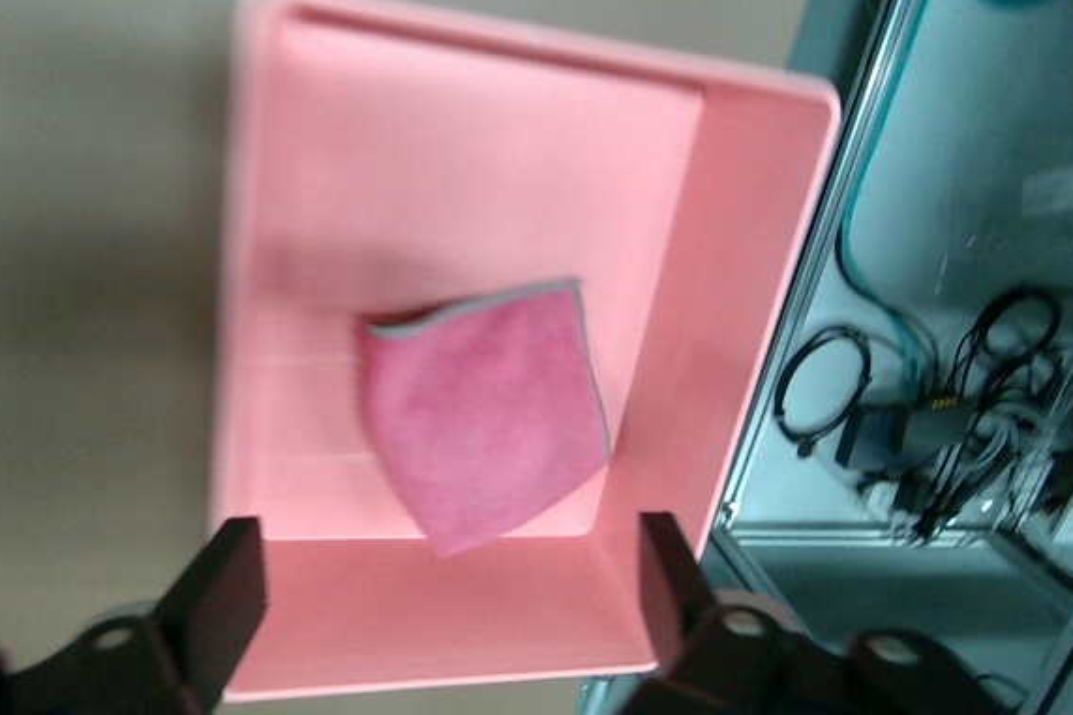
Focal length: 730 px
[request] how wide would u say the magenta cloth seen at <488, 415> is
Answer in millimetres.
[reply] 133 mm.
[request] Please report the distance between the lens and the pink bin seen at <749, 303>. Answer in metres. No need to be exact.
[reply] 0.36 m.
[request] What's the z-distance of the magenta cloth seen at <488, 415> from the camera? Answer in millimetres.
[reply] 399 mm.
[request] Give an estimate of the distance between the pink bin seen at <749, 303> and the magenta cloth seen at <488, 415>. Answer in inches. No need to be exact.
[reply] 6 in.
